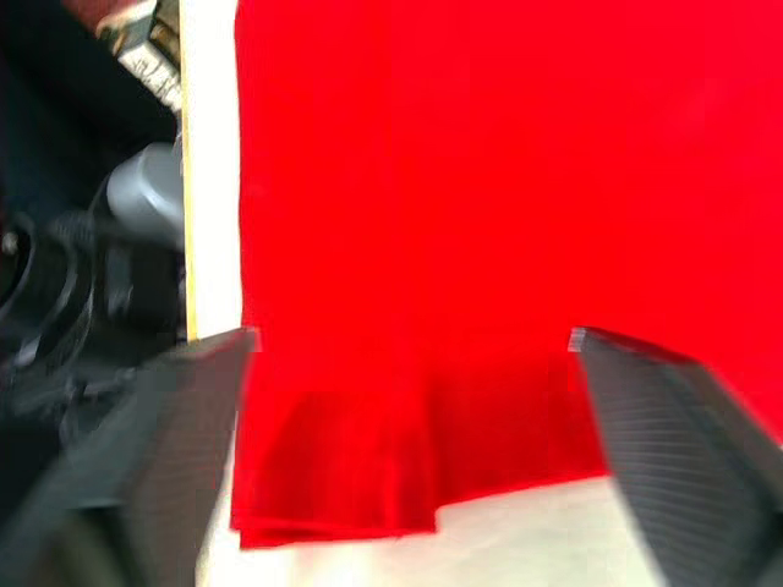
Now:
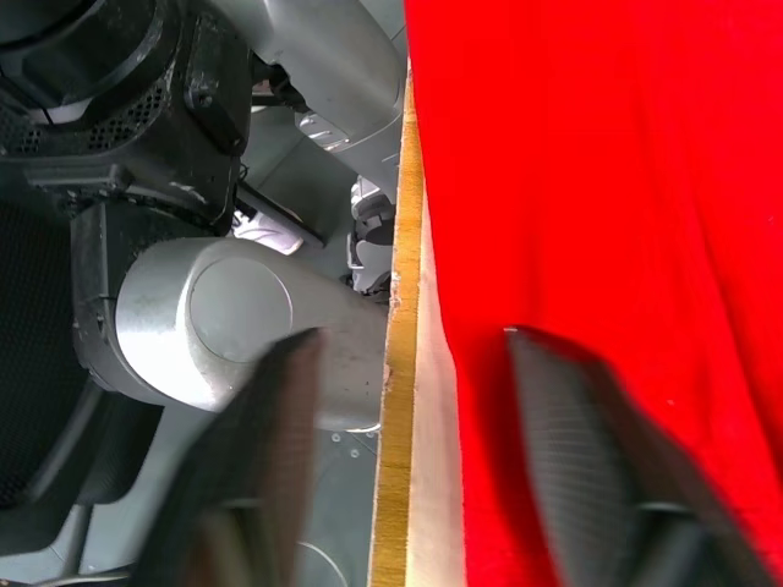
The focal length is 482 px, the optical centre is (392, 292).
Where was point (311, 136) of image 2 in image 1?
hidden
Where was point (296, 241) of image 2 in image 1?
hidden
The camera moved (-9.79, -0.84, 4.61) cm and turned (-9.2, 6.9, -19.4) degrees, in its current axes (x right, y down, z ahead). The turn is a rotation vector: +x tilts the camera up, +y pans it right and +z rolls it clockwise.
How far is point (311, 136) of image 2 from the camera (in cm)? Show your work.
Match in image 1: hidden, so can't triangulate
Estimated depth ≈ 39.5 cm
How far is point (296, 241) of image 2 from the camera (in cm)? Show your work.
Match in image 1: hidden, so can't triangulate
Estimated depth ≈ 91.8 cm
